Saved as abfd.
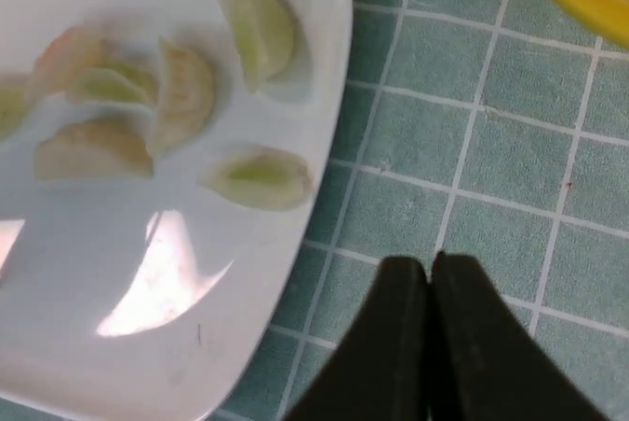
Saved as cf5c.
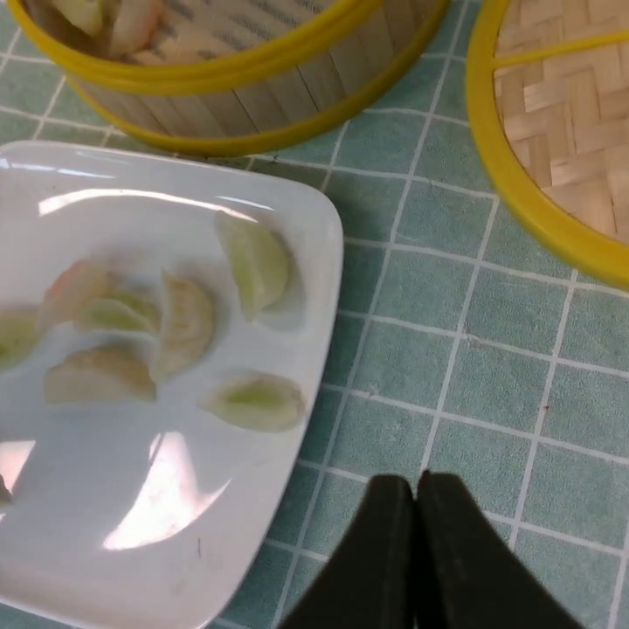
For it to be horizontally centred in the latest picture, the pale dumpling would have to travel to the right.
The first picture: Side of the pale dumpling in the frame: left.
